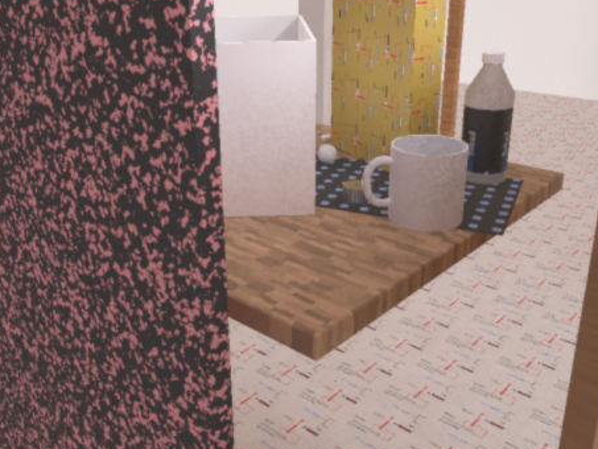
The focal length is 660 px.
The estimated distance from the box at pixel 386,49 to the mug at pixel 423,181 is 26.4 cm.
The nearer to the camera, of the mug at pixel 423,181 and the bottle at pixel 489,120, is the mug.
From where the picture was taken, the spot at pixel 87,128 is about 49.3 cm away.
